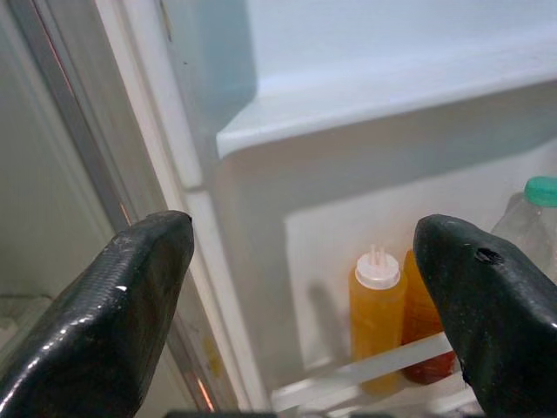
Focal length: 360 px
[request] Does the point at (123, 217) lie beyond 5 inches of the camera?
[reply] Yes.
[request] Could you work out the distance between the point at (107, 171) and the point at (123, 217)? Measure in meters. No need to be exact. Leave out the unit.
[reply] 0.04
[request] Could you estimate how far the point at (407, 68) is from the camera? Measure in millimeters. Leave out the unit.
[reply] 215
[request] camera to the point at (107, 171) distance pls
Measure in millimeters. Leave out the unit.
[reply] 233
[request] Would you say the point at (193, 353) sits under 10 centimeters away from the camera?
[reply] No.
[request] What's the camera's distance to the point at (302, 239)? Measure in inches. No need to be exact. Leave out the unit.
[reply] 12
